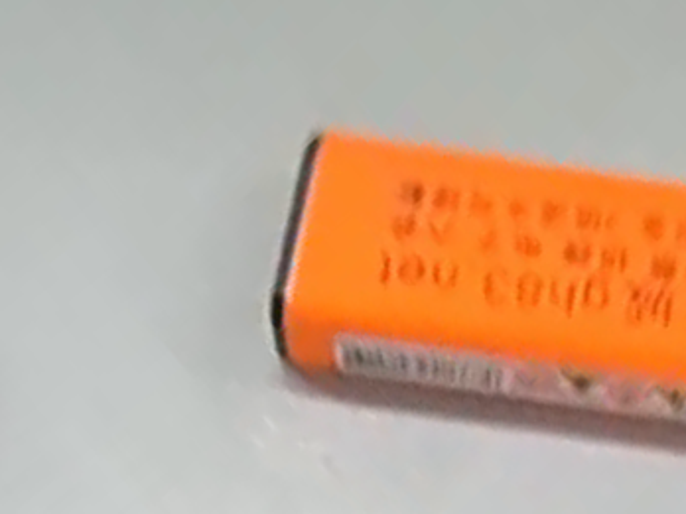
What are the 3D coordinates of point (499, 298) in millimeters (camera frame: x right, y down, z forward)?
(15, 4, 140)

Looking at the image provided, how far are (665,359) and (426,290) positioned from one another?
2.3 cm

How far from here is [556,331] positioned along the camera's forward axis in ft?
0.454

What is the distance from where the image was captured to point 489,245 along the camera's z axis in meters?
0.141

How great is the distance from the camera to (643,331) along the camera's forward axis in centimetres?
13.8

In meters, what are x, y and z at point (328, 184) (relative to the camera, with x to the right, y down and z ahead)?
(-0.001, -0.007, 0.143)

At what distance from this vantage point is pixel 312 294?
14.0cm

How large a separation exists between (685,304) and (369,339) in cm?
3.0

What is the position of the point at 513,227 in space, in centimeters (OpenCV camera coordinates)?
(1.6, -0.3, 14.2)

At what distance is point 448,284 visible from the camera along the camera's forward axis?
0.460ft

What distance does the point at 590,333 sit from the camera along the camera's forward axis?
13.8 cm

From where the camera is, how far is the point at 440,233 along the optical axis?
14.2cm

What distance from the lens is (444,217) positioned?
5.62 inches

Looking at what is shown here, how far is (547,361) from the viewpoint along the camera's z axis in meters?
0.139

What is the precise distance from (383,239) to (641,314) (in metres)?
0.025
